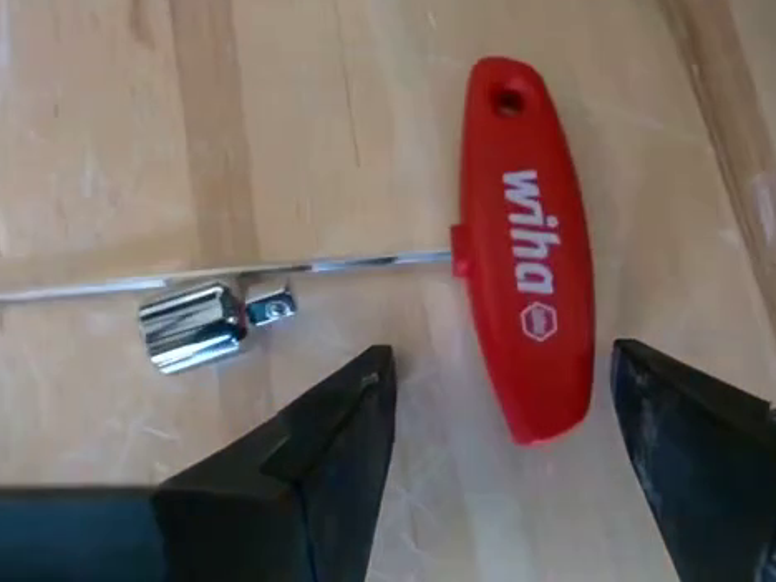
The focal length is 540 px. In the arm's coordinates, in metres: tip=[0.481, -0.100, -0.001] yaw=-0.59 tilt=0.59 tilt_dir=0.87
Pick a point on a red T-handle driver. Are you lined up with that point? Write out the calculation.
Red T-handle driver: at (529, 249)
Going straight down, the gripper lands at: (500, 372)
Error right in the picture ≈ 0.003 m
Error up in the picture ≈ 0.021 m
Picture right, in the arm's axes = (cos(yaw), sin(yaw)) = (cos(-0.59), sin(-0.59)) = (0.831, -0.556)
Picture up, in the arm's axes = (-sin(yaw), cos(yaw)) = (0.556, 0.831)
Move = error right · picture right + error up · picture up = 0.003 · (0.831, -0.556) + 0.021 · (0.556, 0.831) = (0.014, 0.016) m
Goal = tip + move = (0.481, -0.100) + (0.014, 0.016) = (0.495, -0.084) m
Distance to move = √(0.014² + 0.016²) = 0.021 m
Lined up (within 0.02 m)? 0.021 ≥ 0.02, so no
